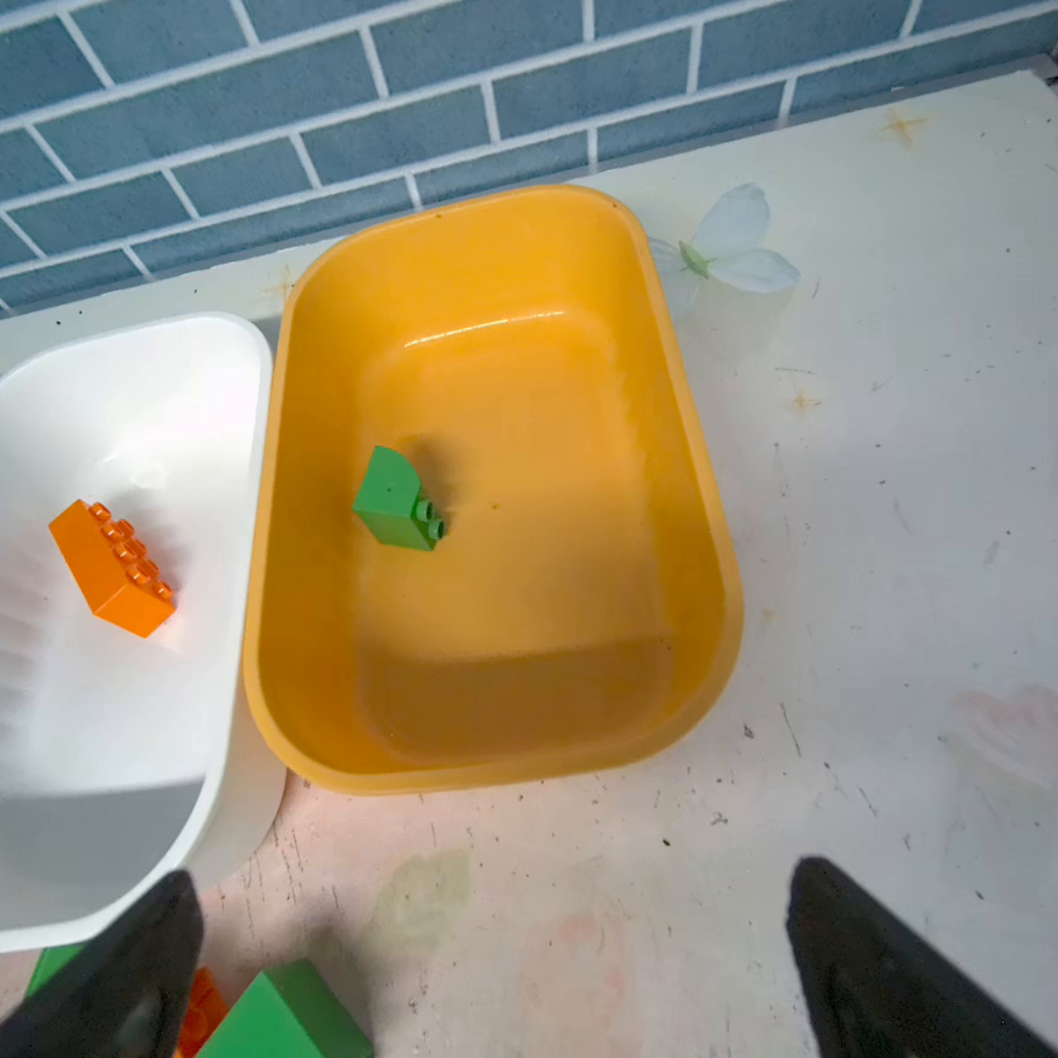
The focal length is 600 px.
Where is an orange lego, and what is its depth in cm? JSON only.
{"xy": [112, 567], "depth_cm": 27.0}
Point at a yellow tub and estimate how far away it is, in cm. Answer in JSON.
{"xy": [529, 651], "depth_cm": 24.9}
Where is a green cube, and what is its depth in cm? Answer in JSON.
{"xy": [394, 509], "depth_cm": 25.5}
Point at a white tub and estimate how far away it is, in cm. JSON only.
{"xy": [47, 755], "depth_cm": 27.2}
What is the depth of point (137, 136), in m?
0.375
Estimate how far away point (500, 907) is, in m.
0.216
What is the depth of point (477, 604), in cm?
26.3
